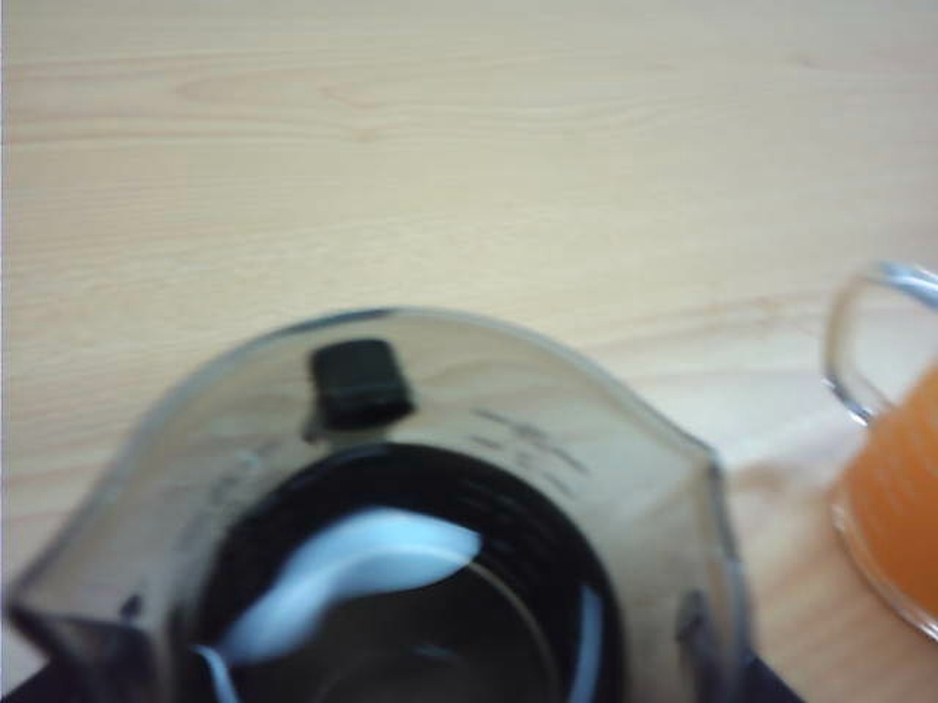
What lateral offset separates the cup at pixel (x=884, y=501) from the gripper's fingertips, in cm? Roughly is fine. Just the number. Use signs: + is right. +9
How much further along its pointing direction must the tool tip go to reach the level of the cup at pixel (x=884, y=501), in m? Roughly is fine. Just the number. 0.04
